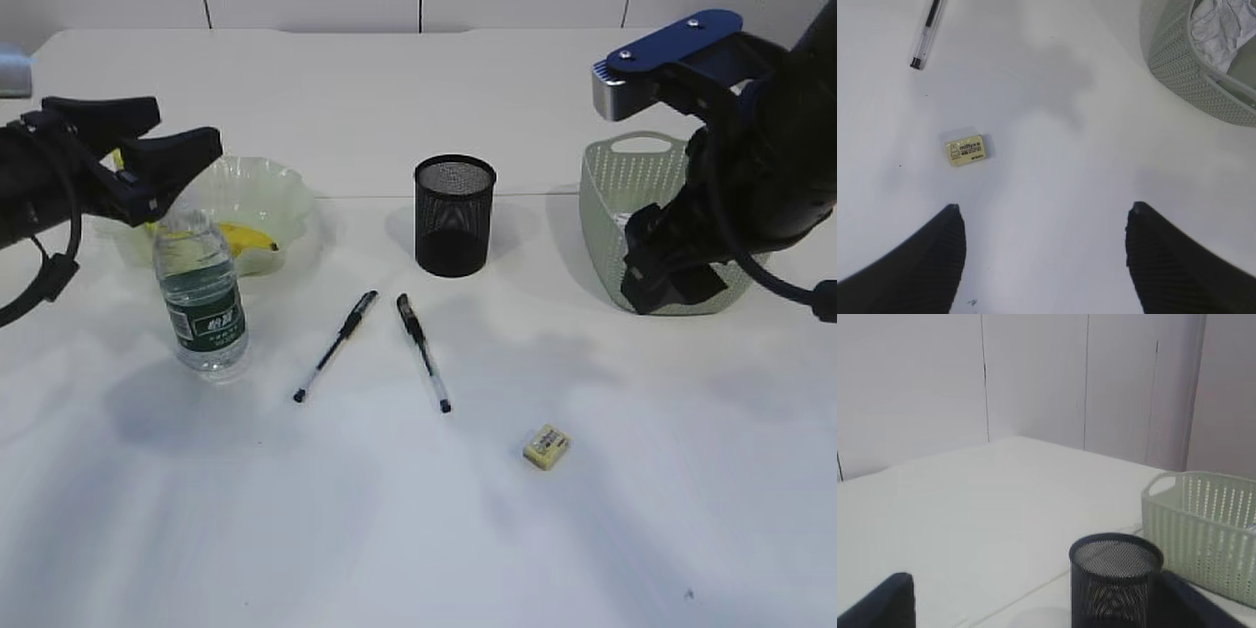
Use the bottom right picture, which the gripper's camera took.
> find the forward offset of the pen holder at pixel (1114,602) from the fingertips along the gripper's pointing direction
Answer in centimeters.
roughly 19.6 cm
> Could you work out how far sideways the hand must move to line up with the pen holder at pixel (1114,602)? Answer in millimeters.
71 mm to the right
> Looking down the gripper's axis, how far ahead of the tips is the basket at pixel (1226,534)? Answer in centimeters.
roughly 30.0 cm
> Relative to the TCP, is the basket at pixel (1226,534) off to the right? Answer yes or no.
yes
